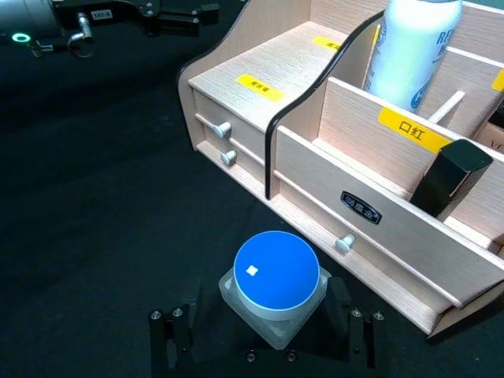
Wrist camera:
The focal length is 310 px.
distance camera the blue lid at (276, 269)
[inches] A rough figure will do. 8 inches
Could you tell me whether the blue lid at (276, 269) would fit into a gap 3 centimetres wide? no
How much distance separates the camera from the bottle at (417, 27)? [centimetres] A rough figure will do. 18 centimetres
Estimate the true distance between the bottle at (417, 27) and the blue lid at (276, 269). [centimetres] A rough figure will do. 17 centimetres
